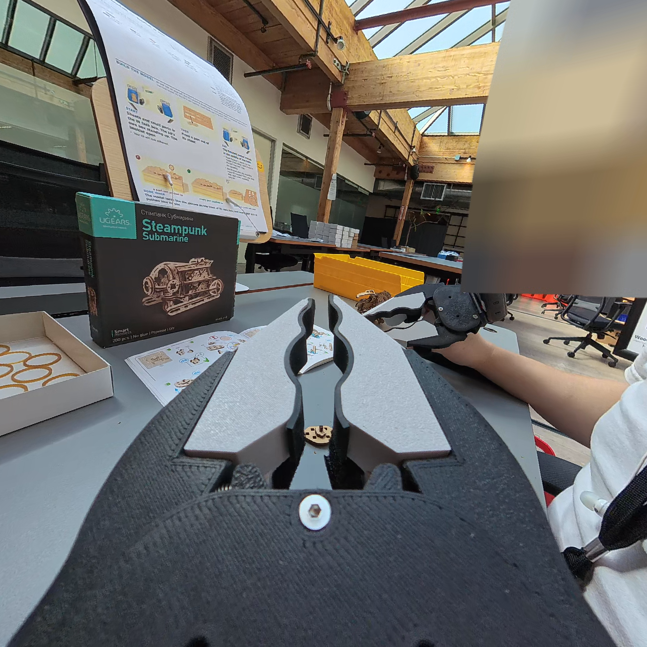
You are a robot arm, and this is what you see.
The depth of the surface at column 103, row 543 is 0.050 m.
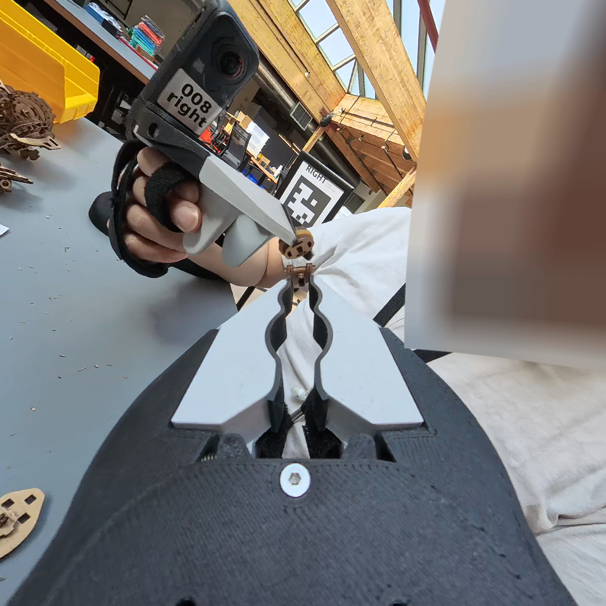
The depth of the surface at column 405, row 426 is 0.064 m.
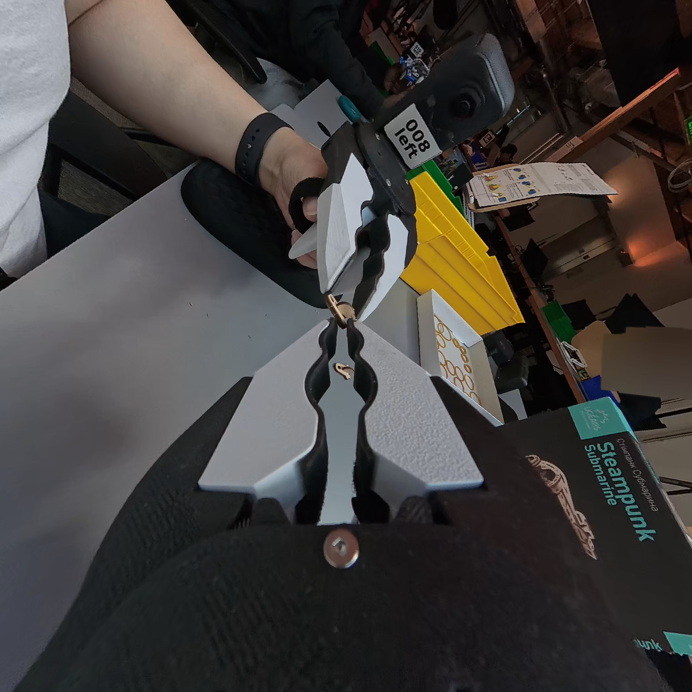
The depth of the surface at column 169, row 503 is 0.061 m.
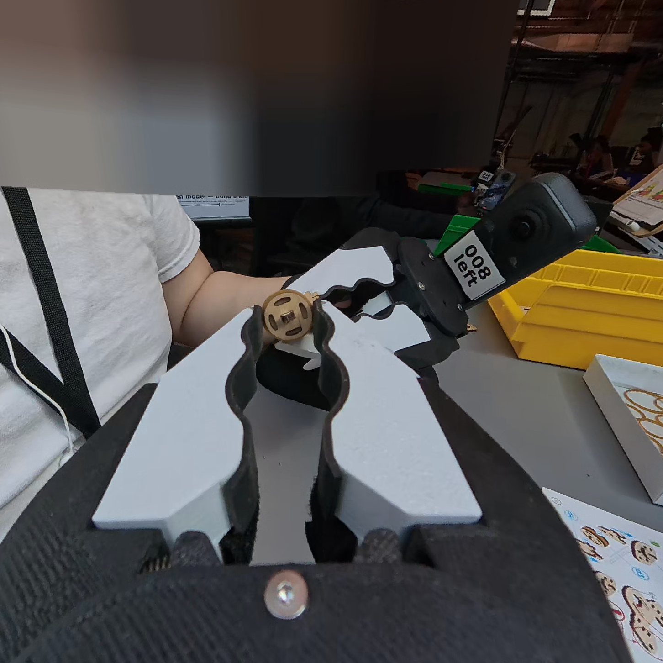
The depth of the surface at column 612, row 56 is 5.373 m.
